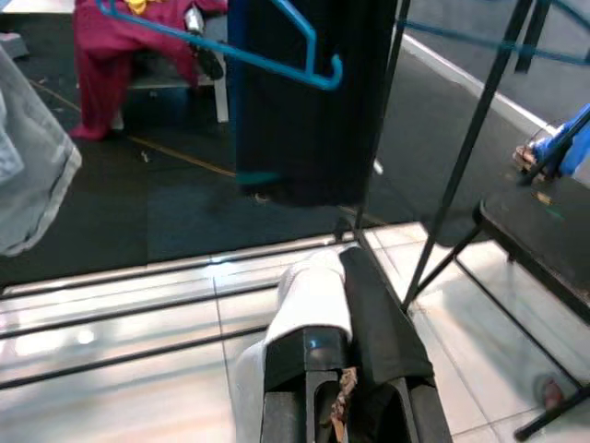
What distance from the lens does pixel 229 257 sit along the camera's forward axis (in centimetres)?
109.7

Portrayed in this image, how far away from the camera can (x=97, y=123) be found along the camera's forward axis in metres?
1.406

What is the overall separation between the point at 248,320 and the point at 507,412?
628mm

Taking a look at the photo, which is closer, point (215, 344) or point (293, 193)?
point (293, 193)

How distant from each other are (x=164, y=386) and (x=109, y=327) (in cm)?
21.9

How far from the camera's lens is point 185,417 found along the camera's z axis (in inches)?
30.57

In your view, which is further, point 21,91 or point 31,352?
point 31,352

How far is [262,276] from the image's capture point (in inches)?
41.98

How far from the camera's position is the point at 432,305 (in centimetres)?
104.1

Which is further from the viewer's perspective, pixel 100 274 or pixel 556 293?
pixel 100 274

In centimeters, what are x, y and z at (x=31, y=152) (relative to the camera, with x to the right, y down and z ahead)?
(-33.0, -8.2, 47.0)

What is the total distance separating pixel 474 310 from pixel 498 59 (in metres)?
0.727

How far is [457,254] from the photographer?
3.000 ft

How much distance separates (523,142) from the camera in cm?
176.6

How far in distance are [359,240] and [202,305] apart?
0.455 meters

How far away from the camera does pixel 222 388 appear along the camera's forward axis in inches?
32.54

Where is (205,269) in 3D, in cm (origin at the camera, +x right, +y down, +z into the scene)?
(-25.4, 14.6, 106.2)

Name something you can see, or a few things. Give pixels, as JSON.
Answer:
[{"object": "white cloth", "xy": [313, 295]}]
